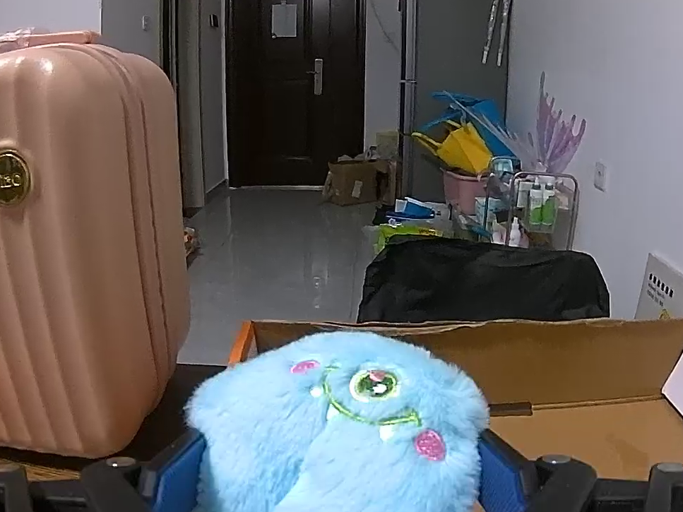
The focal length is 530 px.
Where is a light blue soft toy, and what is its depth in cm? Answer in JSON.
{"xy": [349, 472], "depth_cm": 12.0}
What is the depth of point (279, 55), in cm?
403.5
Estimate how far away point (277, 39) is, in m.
3.980
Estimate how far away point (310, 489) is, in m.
0.118
